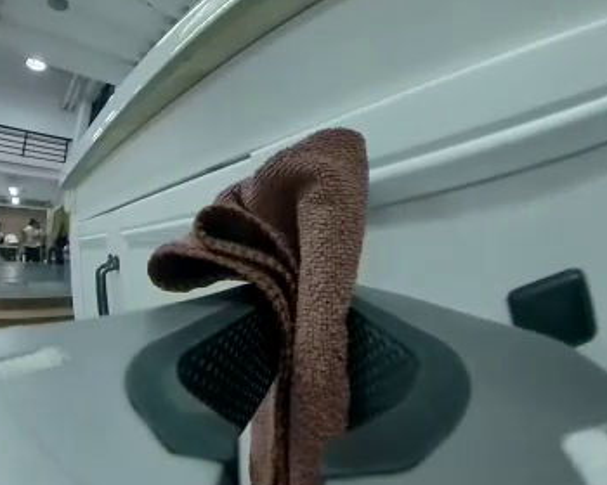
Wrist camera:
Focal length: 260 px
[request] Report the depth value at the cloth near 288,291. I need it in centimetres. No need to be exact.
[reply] 9 cm
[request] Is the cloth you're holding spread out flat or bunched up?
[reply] Bunched and folded over
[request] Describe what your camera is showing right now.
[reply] A brown cloth is held up between the dark textured pads of a gripper, in front of white cabinets with dark handles.
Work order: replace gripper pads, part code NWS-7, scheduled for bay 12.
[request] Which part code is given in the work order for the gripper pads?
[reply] The part code for the gripper pads is NWS-7.
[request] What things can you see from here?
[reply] Brown cloth, gripper, white cabinets, dark handles, ceiling lights, railing
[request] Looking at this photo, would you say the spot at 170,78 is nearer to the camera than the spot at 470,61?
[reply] No
